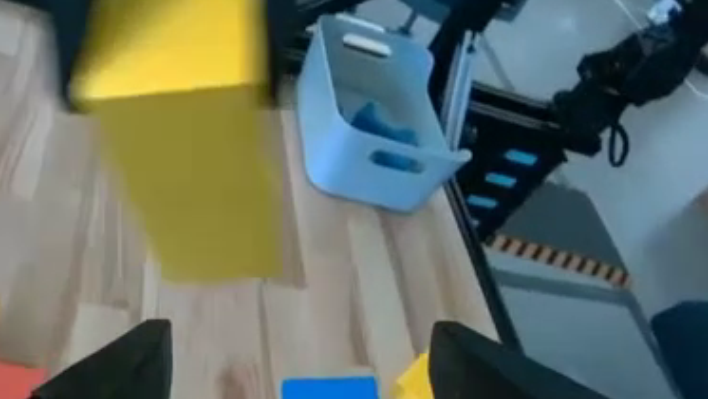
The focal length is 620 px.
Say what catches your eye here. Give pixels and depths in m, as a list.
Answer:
- yellow bar (196, 145): 0.111 m

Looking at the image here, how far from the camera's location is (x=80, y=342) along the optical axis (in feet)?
1.23

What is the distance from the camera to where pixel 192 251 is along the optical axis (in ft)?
0.45

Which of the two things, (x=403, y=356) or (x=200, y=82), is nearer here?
(x=200, y=82)

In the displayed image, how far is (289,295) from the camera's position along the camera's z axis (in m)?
0.49

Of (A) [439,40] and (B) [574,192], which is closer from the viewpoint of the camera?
(A) [439,40]

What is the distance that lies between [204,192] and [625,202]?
10.525 ft

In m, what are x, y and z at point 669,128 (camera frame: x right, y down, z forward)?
(1.793, -0.399, 3.911)

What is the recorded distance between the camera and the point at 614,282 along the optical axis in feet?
7.92

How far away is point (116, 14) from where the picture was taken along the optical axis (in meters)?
0.11

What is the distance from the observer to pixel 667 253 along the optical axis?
2908 millimetres

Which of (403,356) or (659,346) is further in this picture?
(659,346)

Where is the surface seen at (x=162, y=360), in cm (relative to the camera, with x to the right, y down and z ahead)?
(-2.9, 2.4, 8.9)

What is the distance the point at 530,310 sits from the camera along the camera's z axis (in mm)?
2072

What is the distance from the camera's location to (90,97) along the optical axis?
0.328ft

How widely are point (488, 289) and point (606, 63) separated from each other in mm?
400

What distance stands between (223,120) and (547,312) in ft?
6.99

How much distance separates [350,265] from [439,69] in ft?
0.98
